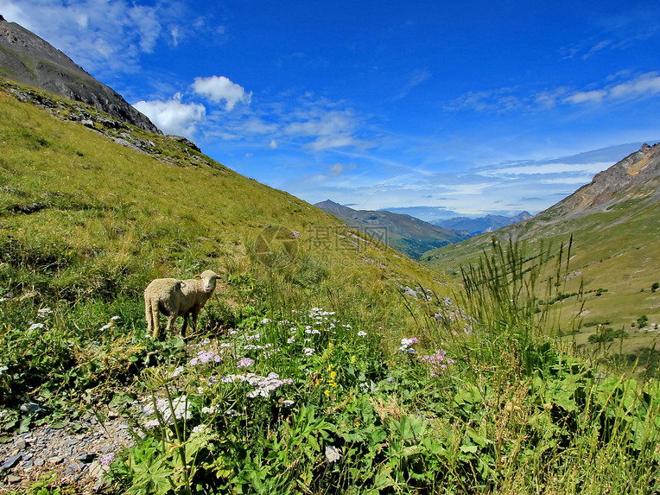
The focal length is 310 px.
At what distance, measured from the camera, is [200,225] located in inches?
519

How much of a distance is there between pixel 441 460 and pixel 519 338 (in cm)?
158

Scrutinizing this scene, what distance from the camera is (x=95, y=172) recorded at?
50.7 feet

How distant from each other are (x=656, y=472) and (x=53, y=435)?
4.91m

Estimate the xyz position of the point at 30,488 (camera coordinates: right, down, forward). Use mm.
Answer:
(-2187, 1760, 2178)

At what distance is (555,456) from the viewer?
2.34 m

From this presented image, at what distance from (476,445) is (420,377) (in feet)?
4.03

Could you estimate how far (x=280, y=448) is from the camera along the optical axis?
238cm

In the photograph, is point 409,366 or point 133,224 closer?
point 409,366

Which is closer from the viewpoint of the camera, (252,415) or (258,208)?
(252,415)

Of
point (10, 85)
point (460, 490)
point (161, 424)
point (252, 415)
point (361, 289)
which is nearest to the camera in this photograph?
point (161, 424)

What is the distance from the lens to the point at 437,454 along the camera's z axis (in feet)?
7.97

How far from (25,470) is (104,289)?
4093 millimetres

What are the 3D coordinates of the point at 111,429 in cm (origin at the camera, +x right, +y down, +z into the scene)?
(-223, 186, 308)

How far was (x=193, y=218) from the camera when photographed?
13.9 meters

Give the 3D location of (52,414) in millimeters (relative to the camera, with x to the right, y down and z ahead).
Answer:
(-2924, 1754, 3144)

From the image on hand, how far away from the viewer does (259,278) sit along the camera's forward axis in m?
7.64

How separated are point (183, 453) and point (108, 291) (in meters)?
5.39

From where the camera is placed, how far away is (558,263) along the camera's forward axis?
348 cm

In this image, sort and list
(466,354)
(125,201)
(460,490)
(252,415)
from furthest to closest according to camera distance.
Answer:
1. (125,201)
2. (466,354)
3. (252,415)
4. (460,490)

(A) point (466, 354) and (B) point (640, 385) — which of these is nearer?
(B) point (640, 385)

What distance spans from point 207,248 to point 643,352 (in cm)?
1037

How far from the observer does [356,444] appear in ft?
8.80
